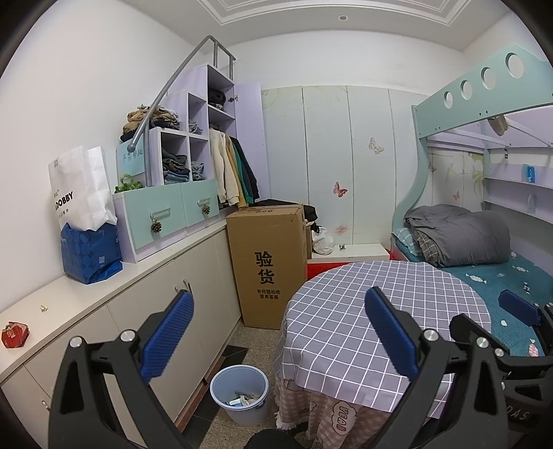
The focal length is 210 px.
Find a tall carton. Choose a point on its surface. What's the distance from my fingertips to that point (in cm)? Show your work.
Where the fingertips would meet: pixel (277, 286), depth ~ 13.1 cm
Tall carton: pixel (265, 237), depth ~ 124.6 cm
Ahead = object depth - fingertip depth = 124.6 - 13.1 = 111.5 cm
Right of the fingertips ~ -7.0 cm
Down from the fingertips ~ 0.7 cm
Total distance = sqrt(ahead**2 + right**2 + down**2) = sqrt(111.5**2 + (-7.0)**2 + 0.7**2) = 111.7 cm
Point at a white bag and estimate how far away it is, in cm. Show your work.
Location: (323, 242)
Opposite edges: (322, 227), (324, 254)
Apparent size = sqrt((324 - 322)**2 + (254 - 227)**2) = 27 px
Physical size ~ 23.0 cm
Distance from the camera = focal length * physical size / apparent size = 210 * 23.0 / 27 = 178.9 cm
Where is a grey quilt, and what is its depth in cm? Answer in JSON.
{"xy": [452, 236], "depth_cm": 106.9}
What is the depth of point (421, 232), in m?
1.291
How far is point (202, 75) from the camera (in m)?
1.176
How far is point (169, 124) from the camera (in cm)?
92.6
